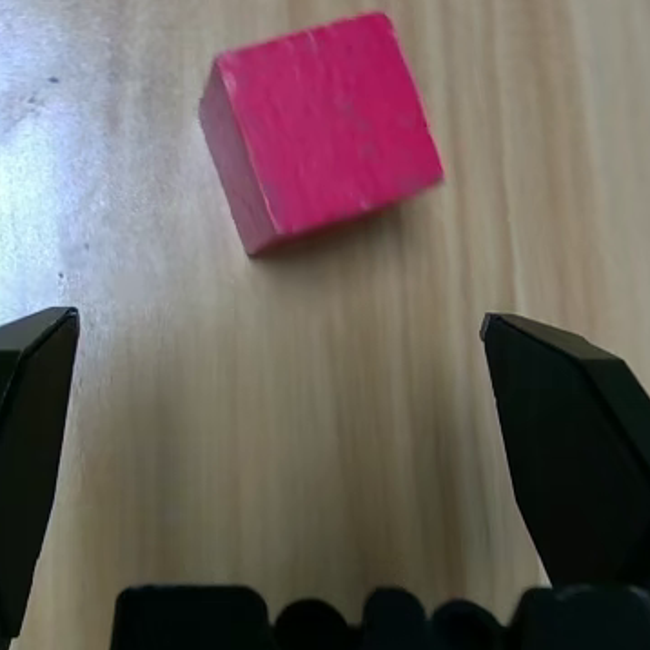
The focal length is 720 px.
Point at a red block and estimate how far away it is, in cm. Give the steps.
Position in the image: (313, 115)
Endpoints: (285, 38), (348, 218)
Apparent size = √((348 − 285)² + (218 − 38)²) = 191 px
Physical size ≈ 4.0 cm
Depth = focal length × physical size ÷ apparent size = 720 × 4.0 ÷ 191 = 15.1 cm
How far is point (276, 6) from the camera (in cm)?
19.0
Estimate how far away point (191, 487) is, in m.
0.18
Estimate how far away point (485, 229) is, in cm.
19.2
